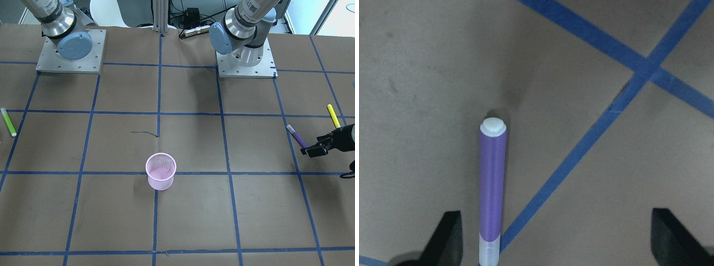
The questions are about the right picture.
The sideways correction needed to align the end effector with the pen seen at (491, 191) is 0.038 meters to the left.
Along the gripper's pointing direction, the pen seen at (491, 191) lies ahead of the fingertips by 0.046 meters.
